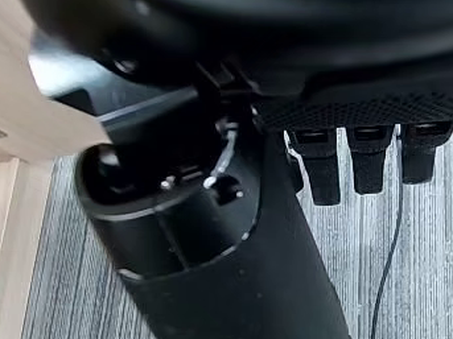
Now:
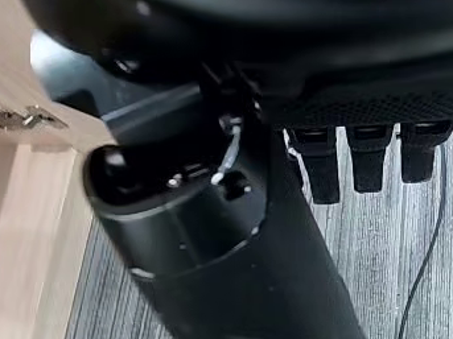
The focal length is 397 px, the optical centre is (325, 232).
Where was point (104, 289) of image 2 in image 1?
[57, 304]
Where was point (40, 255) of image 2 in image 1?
out of view
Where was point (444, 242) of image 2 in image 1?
[403, 238]
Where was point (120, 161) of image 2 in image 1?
on the gripper
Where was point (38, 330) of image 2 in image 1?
out of view
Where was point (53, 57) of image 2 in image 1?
on the gripper
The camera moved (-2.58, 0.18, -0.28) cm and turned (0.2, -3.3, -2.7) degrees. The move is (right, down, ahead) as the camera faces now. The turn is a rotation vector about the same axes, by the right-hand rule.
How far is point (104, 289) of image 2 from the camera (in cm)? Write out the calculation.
Same point in image 1: (57, 304)
Lens distortion: small
Corrected for the turn = (57, 304) rotated by (-0.2, 3.3, 2.7) degrees = (86, 291)
Disparity in x = 86 - 104 = -18 px
Pixels from centre = 86 - 325 = -239 px
Depth = (focal length × move right - pixels from centre × move ahead) / disparity = (397 × (-2.58) - (-239) × (-0.28)) / (-18) = (-1024.26 - 66.92) / (-18) = -1091.18 / (-18) = 60.6 cm
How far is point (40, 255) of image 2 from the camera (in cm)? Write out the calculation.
Same point in image 1: out of view, so can't triangulate
Depth by eye ≈ 57.1 cm
